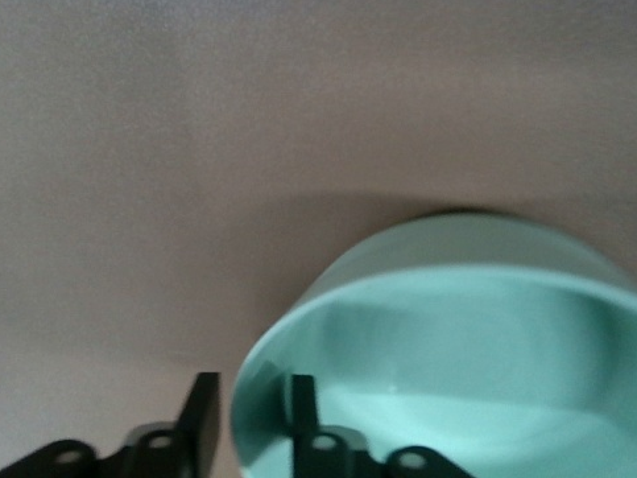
[request] From where the camera stands, is point (127, 242) or point (219, 45) closer?
[reply] Point (219, 45).
[request] Looking at this photo, what's the depth of the bowl at (492, 358)?
[reply] The bowl at (492, 358) sits about 15.4 cm away.
[request] Estimate how far from the lens point (356, 299) is.
[reply] Its depth is about 15.1 cm.
[request] How far is it from the bowl at (492, 358) over to point (621, 95)?
[reply] It's about 7.8 cm.
[request] Which has the larger depth value, point (621, 349) or point (621, 95)?
[reply] Looks like point (621, 349).
[request] From the camera's point of view, which is nearer: point (365, 415) or point (44, 406)?
[reply] Point (365, 415) sits closer.
[request] Measure the straight-line distance from point (365, 415) to point (219, 45).
[reply] Looks like 11.9 cm.
